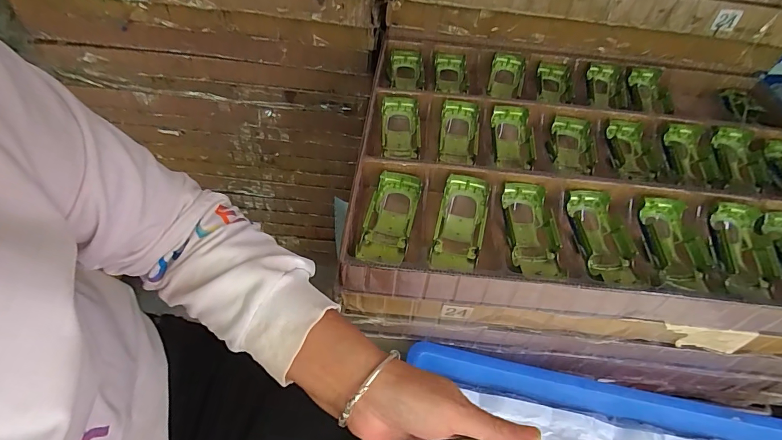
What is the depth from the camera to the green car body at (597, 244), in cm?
45.1
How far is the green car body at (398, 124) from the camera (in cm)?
54.7
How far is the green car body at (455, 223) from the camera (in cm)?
44.9
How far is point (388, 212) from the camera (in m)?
0.435
